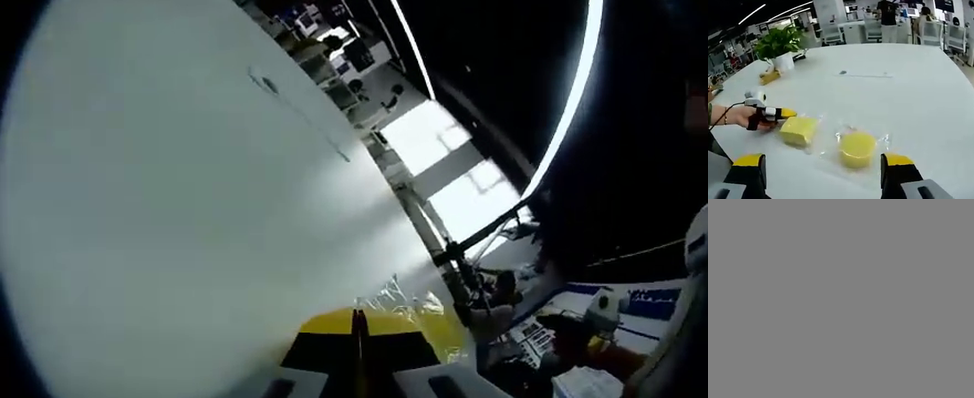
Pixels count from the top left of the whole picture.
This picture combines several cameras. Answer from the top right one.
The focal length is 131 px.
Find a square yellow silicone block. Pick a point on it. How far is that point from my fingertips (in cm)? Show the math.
Where the fingertips would meet: at (833, 151), depth ≈ 12.8 cm
Square yellow silicone block: at (798, 131), depth ≈ 33.6 cm
Ahead = object depth − fingertip depth = 33.6 − 12.8 = 20.8 cm
Right of the fingertips ≈ -7.7 cm
Down from the fingertips ≈ 3.2 cm
Distance = √(ahead² + right² + down²) = √(20.8² + (-7.7)² + 3.2²) = 22.4 cm
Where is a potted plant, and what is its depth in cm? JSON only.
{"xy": [777, 48], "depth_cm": 74.2}
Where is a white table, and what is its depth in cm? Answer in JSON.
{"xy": [908, 94], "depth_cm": 39.4}
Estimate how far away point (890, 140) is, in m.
0.285
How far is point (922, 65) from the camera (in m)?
0.526
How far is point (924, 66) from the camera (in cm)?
51.5
